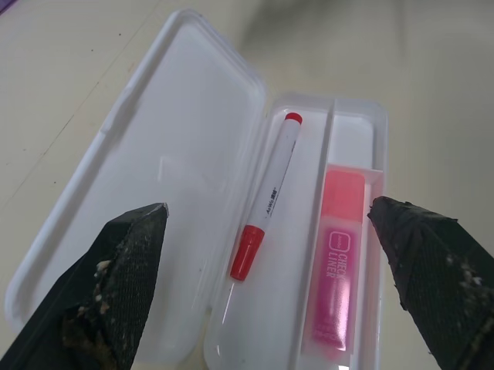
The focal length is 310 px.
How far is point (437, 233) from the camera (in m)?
0.072
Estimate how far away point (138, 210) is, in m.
0.089
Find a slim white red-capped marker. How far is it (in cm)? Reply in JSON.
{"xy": [255, 230], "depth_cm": 19.4}
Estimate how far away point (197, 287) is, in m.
0.179
